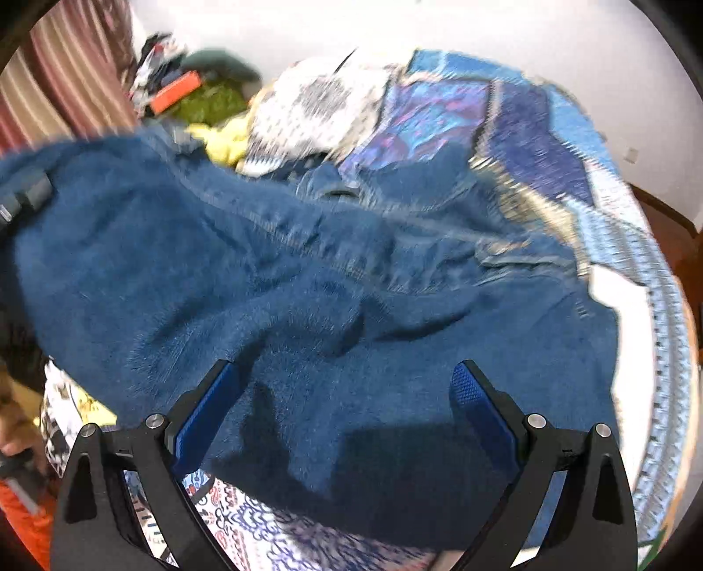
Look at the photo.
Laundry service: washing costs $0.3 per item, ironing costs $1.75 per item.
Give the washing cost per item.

$0.3

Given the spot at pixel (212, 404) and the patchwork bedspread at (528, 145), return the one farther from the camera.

the patchwork bedspread at (528, 145)

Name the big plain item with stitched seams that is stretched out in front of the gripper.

a denim garment

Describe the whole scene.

A gripper with two black fingers and blue pads is in front of a blue denim garment spread over a bed with a patchwork cover. A pile of assorted items sits at the far left, near a striped curtain. A pale wall is in the background.

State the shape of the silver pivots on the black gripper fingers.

round

